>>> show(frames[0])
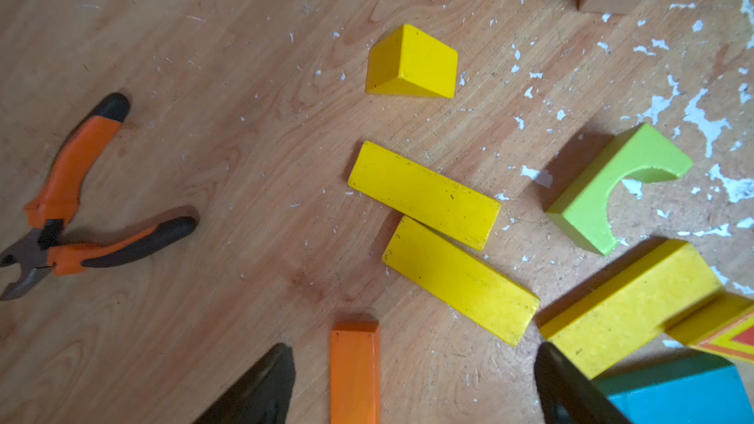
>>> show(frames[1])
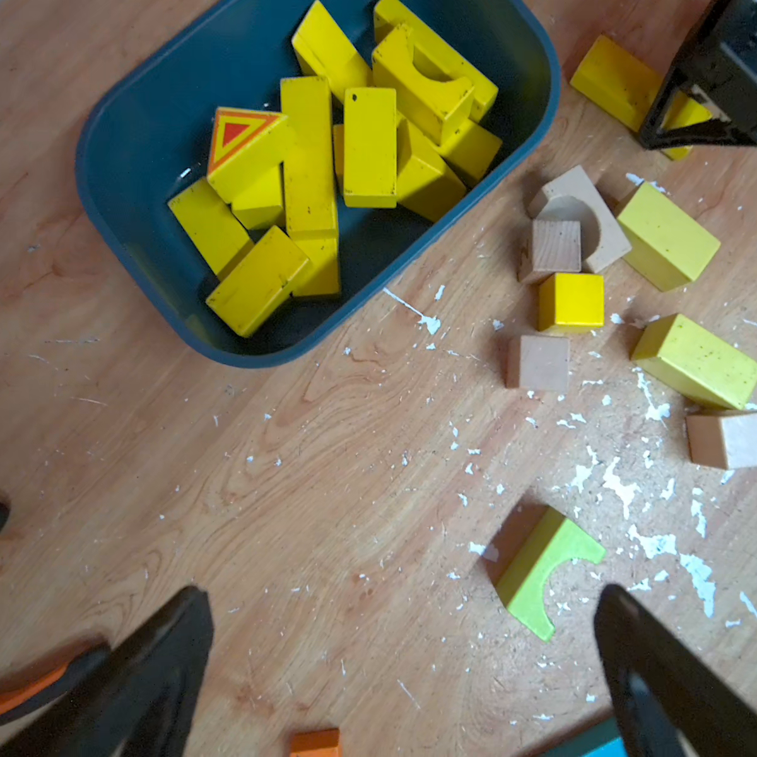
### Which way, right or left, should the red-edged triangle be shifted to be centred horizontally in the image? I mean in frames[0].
Left

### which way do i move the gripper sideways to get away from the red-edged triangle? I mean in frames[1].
Right

